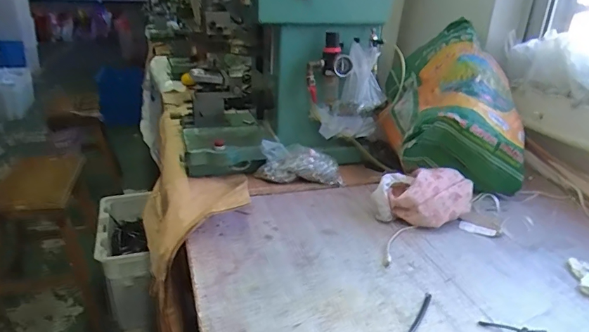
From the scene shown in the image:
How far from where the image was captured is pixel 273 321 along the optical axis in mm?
542

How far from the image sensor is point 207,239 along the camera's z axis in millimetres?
703

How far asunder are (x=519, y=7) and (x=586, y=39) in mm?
180

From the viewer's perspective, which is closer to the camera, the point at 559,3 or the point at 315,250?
the point at 315,250

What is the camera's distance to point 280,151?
0.906 metres

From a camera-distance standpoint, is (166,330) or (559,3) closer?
(166,330)

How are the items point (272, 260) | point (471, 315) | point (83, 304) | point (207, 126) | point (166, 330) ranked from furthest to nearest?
1. point (83, 304)
2. point (207, 126)
3. point (166, 330)
4. point (272, 260)
5. point (471, 315)

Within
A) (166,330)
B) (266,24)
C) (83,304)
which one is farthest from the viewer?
(83,304)

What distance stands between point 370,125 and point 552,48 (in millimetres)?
439

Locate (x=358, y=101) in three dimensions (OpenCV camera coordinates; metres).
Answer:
(0.129, -0.131, 0.880)

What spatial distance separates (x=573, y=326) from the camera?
0.555 m

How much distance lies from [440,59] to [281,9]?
1.318 feet

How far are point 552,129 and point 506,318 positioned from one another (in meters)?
0.577

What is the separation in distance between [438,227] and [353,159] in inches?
11.37

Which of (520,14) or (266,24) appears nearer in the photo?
(266,24)

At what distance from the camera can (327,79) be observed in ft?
2.993

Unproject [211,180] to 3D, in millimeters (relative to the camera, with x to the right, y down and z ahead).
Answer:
(-177, 31, 918)

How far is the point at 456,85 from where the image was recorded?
88.2 centimetres

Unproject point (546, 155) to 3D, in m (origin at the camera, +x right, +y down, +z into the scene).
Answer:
(0.584, -0.025, 1.003)

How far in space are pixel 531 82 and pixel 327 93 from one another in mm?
492

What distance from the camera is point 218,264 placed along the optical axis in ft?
2.110

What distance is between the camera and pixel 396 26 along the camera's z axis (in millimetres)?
1331

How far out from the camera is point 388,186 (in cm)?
76.9
